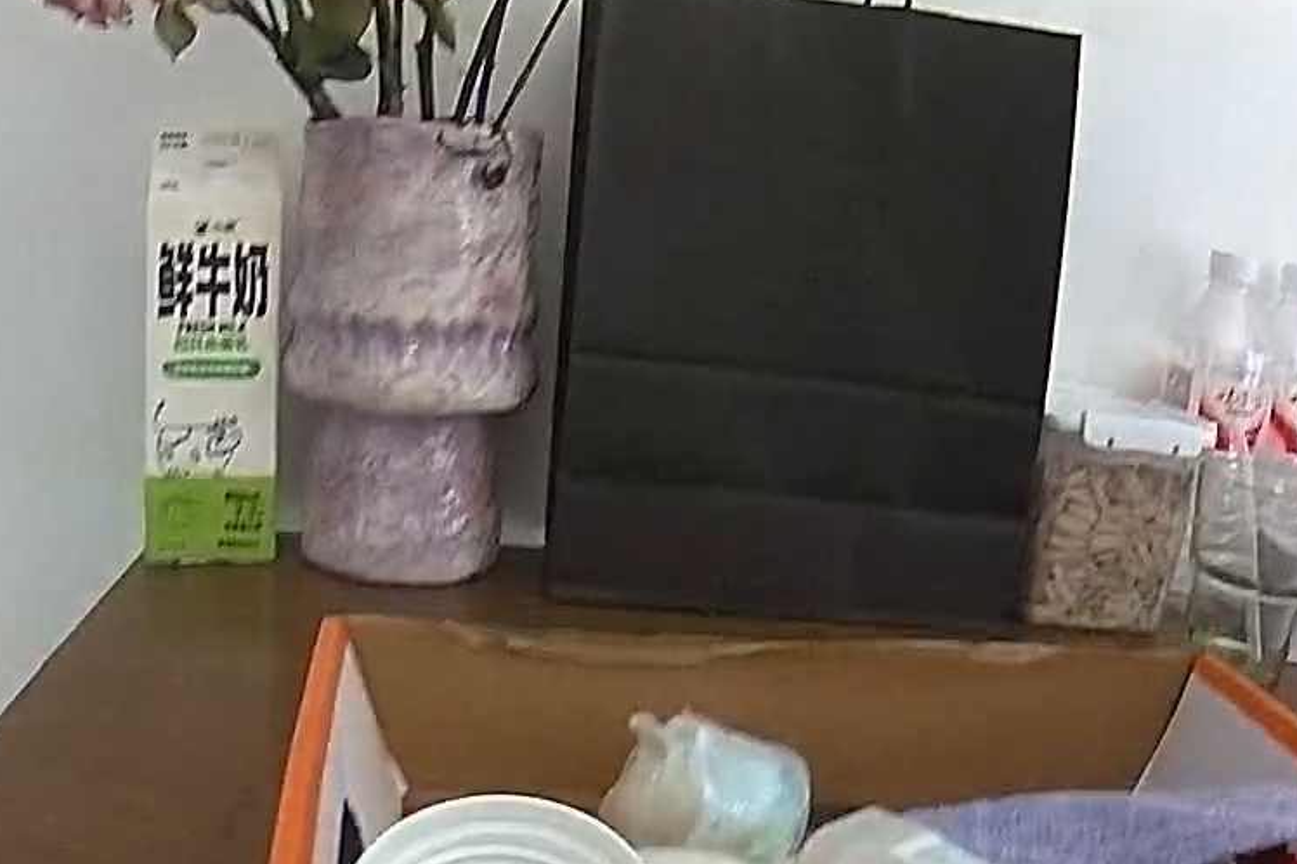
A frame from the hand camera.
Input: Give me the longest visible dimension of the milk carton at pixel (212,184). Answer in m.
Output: approx. 0.238 m
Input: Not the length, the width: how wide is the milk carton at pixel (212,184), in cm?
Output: approx. 7.0 cm
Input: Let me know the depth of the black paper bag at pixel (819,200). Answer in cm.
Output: approx. 63.6 cm
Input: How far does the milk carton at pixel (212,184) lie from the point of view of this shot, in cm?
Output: approx. 65.5 cm
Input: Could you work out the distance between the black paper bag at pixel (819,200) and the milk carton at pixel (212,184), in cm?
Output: approx. 32.0 cm
